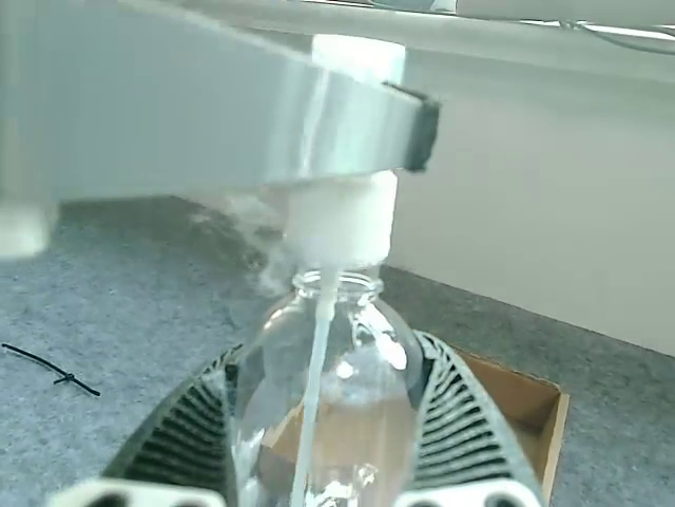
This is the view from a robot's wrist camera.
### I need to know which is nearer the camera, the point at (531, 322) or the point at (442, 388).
point at (442, 388)

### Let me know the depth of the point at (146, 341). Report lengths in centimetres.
41.0

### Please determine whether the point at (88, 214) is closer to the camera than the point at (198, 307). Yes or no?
no

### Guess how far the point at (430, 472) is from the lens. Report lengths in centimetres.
8.3

